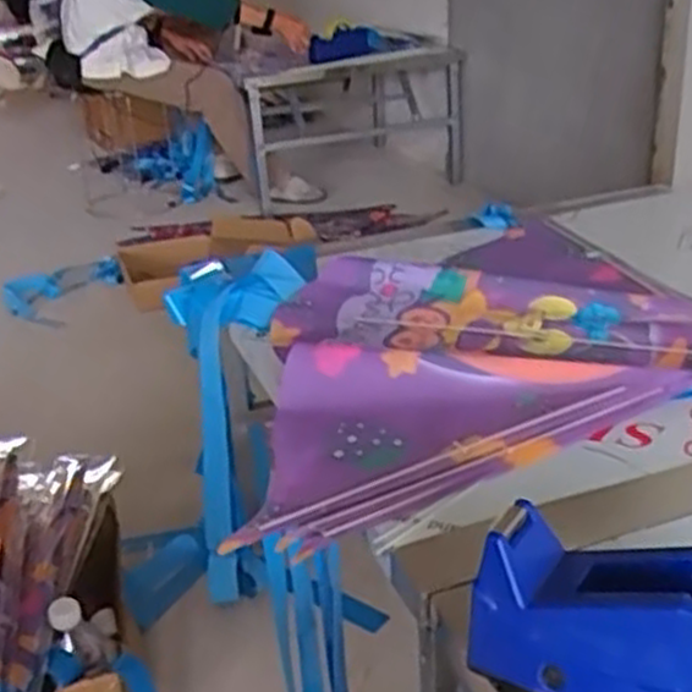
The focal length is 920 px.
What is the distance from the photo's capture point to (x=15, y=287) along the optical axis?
7.760ft

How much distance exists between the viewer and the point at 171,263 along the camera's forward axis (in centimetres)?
246.9

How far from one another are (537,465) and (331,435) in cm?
18.1

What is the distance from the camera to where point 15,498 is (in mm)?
1189

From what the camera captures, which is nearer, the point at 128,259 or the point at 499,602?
the point at 499,602

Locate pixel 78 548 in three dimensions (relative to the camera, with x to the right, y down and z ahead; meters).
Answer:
(-0.329, 0.250, 1.136)

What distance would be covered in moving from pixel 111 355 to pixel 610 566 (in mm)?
1943

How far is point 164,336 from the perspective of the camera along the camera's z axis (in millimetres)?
2324

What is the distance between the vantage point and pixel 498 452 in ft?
2.536

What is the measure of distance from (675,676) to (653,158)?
6.631ft

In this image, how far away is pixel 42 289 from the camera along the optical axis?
2391 mm

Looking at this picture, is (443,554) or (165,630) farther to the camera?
(165,630)

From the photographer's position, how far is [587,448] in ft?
2.558

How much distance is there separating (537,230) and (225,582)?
65.8 cm

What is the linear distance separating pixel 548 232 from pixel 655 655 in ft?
2.853

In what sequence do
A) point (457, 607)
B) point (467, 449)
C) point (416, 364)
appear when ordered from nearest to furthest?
1. point (457, 607)
2. point (467, 449)
3. point (416, 364)

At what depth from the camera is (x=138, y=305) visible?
92.66 inches

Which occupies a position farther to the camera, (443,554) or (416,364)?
(416,364)

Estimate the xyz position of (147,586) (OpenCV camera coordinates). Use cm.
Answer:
(-30.0, 36.3, 138.8)

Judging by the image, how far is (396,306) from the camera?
42.08 inches

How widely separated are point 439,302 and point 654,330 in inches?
9.32

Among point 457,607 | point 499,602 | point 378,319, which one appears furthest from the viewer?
point 378,319

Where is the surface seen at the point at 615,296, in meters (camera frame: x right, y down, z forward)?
(0.298, -0.055, 1.020)
